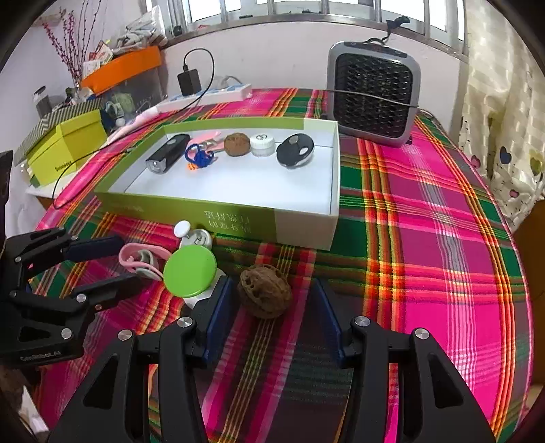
In the real scene, the walnut near (x=265, y=291) and the grey fan heater near (x=373, y=95) are separated by 23 cm, point to point.
Width-wise, the walnut near (x=265, y=291) comes in at 3 cm.
For the walnut near (x=265, y=291) versus the grey fan heater near (x=373, y=95), closer to the camera is the walnut.
Comparing the black charger near (x=189, y=81) and the white knob near (x=191, y=234), the more distant object is the black charger.
Straight-line distance, the green-sided box near (x=300, y=228) to the white knob near (x=191, y=234): 7 cm.
Taking depth into account, the black charger near (x=189, y=81) and the pink clip near (x=140, y=259) are 45 cm apart.
